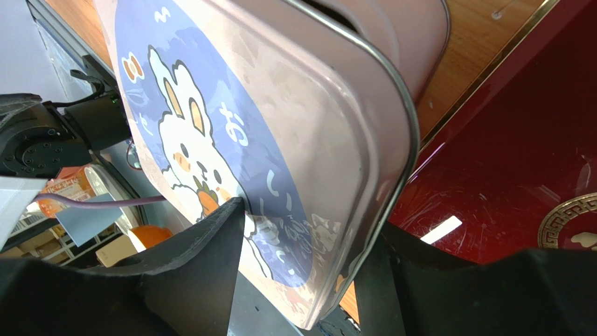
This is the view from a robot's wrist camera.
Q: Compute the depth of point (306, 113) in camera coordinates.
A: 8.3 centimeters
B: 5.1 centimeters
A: A
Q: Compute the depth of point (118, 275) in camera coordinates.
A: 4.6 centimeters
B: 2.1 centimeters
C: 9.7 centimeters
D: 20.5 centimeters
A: A
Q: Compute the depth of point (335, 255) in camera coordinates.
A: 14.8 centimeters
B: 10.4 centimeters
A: B
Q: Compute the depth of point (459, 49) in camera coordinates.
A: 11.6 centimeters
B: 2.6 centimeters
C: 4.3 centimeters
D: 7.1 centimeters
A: A
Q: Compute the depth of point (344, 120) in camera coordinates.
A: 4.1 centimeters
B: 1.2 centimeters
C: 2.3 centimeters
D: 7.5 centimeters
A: D
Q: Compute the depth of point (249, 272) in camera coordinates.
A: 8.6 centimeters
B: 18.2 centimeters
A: B
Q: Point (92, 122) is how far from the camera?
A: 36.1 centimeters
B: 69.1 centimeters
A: A
